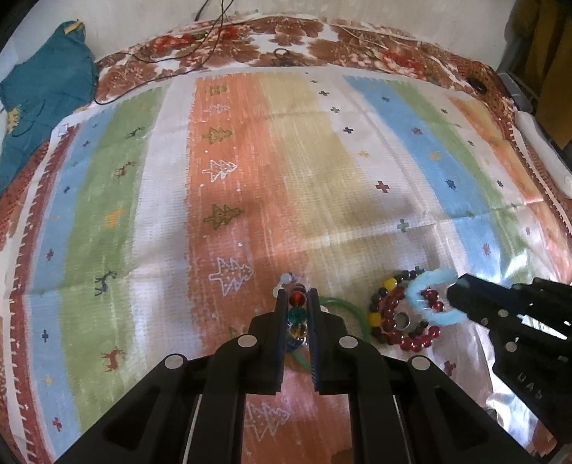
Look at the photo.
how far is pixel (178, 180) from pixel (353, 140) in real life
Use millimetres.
It's about 245 mm.

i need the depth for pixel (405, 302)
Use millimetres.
About 209 mm from the camera.

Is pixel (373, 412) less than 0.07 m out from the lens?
Yes

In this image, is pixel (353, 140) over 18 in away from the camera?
No

